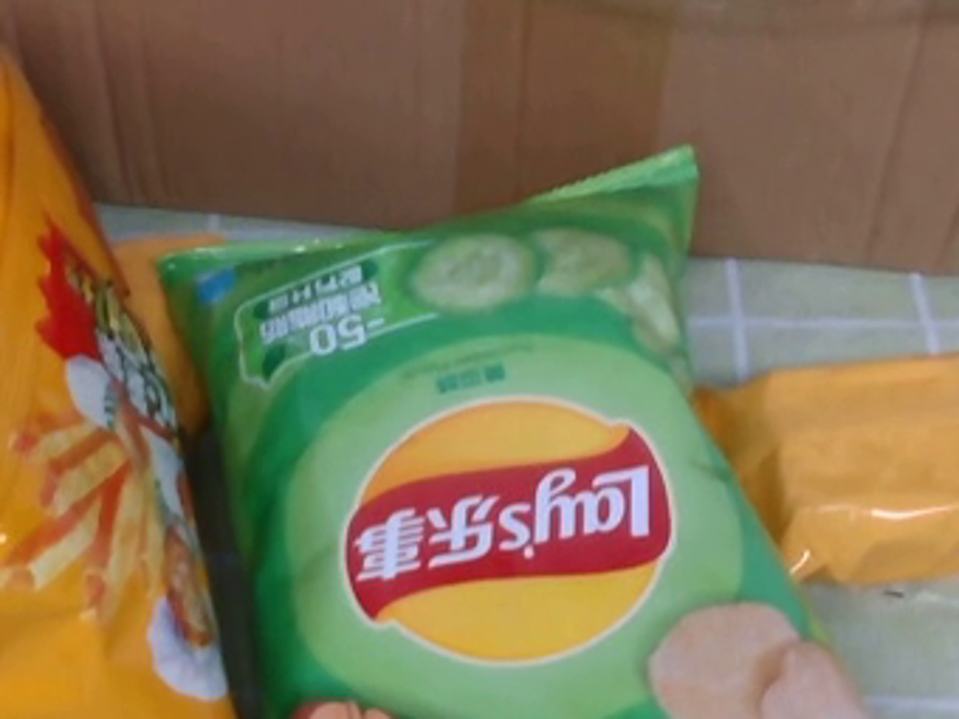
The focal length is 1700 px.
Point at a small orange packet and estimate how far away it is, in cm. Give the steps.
Pixel: (892, 461)
Edges: (884, 358), (904, 582)
Apparent size = sqrt((904 - 884)**2 + (582 - 358)**2) = 225 px
True size ~ 5.5 cm
Depth = focal length * true size / apparent size = 1700 * 5.5 / 225 = 41.6 cm
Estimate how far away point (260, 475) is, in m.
0.379
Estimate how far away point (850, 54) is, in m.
0.407
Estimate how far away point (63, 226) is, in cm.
33.5
